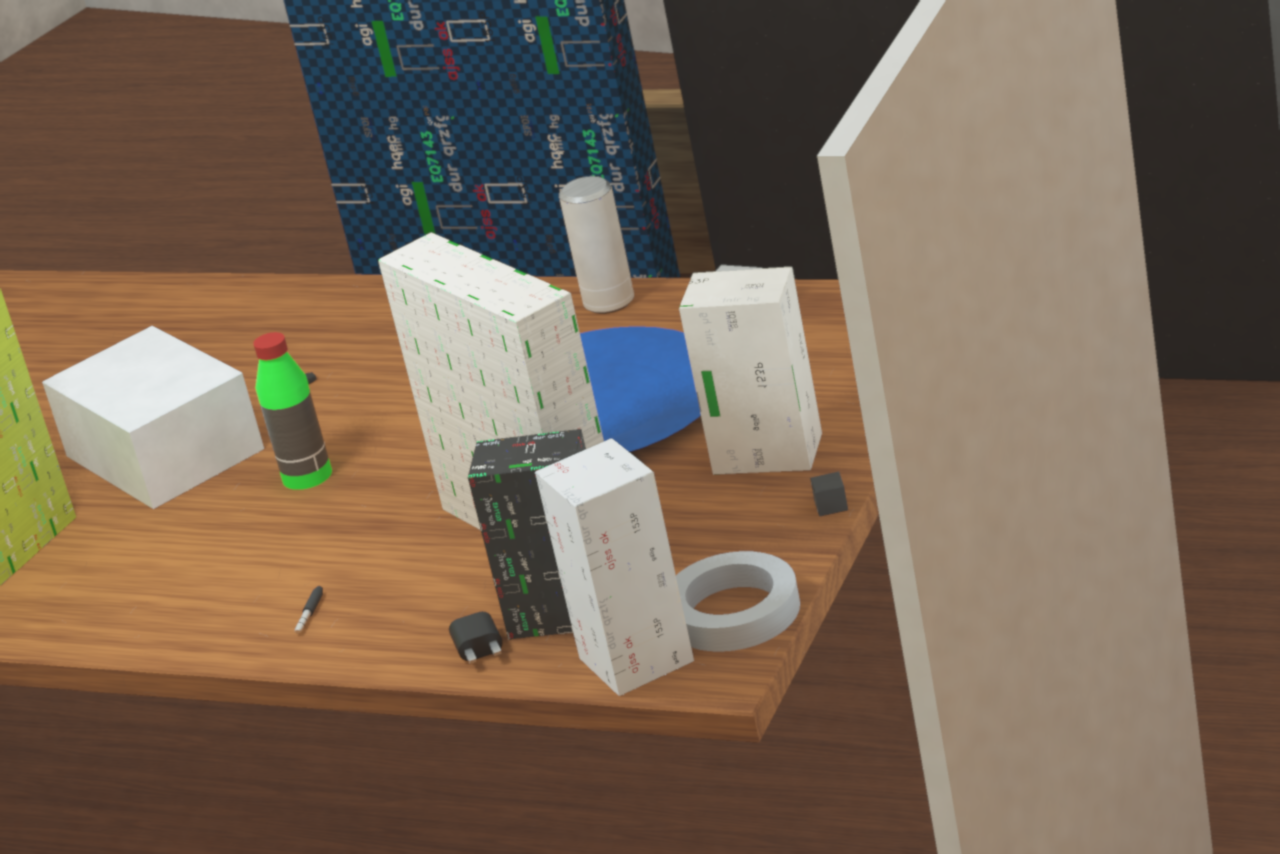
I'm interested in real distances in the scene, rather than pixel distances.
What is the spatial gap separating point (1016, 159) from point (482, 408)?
51.3 cm

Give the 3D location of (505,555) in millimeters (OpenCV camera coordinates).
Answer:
(-113, 108, 2526)

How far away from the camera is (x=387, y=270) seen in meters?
2.644

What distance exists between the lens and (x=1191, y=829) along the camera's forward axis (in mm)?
3164

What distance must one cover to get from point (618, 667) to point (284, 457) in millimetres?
532

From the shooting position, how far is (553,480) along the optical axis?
2.415m

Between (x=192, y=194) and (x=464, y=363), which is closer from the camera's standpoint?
(x=464, y=363)

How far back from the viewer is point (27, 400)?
9.243 ft

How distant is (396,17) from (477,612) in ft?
5.773

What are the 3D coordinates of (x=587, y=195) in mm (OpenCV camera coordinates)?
(-52, -231, 2990)

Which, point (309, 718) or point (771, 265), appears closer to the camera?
point (309, 718)

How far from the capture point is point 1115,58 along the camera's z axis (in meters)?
2.773

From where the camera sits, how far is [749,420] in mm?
2703

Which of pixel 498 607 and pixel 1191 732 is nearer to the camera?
pixel 498 607

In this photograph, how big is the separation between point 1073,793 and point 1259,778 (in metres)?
0.714

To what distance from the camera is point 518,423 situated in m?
2.578

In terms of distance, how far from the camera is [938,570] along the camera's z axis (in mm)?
2320
